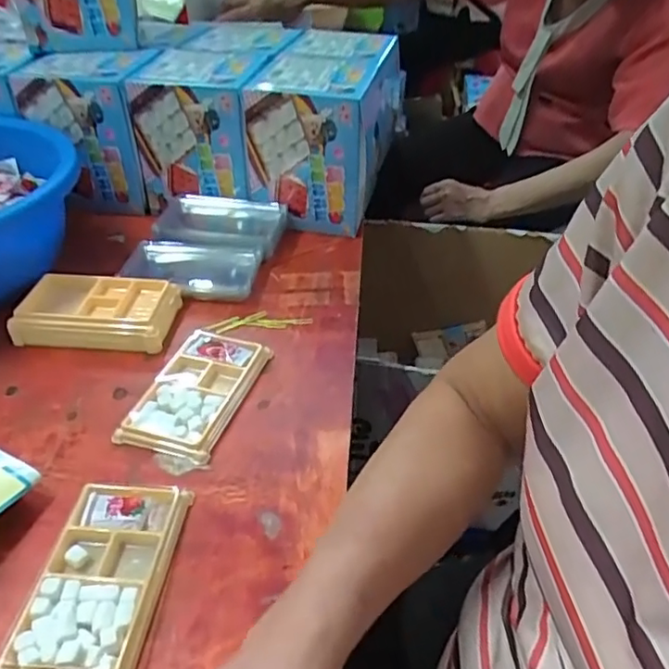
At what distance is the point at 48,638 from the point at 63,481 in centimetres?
12.4

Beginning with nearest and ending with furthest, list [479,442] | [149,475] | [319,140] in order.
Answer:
[479,442] < [149,475] < [319,140]

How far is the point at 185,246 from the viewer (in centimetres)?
66.8

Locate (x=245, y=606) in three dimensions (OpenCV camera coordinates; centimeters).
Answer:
(-5.5, 16.8, 37.0)

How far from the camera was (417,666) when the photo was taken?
594mm

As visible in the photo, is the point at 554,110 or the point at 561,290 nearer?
the point at 561,290

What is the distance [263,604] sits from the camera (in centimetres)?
37.2

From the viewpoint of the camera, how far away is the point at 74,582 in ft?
1.208

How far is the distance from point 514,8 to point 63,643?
116.3 centimetres

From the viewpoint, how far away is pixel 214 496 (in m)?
0.436

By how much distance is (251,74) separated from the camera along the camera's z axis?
0.701 meters

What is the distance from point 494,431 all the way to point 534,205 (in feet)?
2.435

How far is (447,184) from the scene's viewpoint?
3.483 feet

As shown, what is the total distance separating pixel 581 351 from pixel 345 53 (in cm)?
62.9

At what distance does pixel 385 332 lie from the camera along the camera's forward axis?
3.766 feet

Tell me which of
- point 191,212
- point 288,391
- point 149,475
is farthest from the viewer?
point 191,212

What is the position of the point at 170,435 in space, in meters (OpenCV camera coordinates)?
(-0.127, 0.078, 0.465)

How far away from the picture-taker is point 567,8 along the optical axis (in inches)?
40.95

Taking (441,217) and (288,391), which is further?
(441,217)

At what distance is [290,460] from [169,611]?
5.38 inches

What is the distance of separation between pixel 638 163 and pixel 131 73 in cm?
59.3

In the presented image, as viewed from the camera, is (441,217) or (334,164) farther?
(441,217)

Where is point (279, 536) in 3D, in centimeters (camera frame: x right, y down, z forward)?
(-3.8, 13.8, 41.0)
